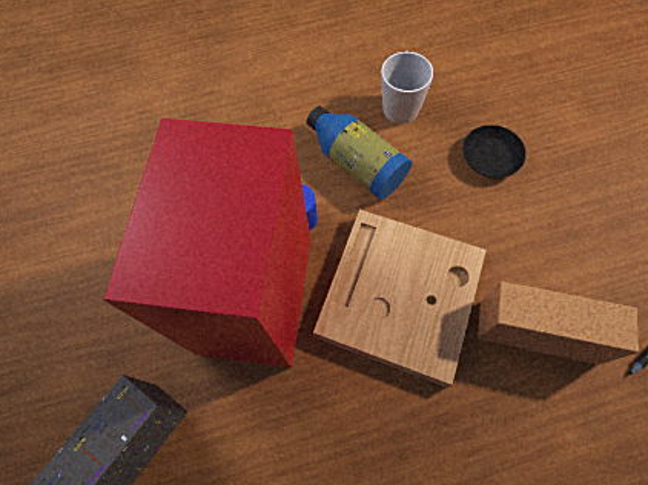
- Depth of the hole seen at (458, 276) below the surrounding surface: 10 mm
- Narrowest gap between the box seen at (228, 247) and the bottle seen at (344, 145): 88 mm
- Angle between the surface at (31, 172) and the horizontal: 0 degrees
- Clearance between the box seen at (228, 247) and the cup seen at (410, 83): 194 mm
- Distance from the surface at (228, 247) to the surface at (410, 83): 415 mm
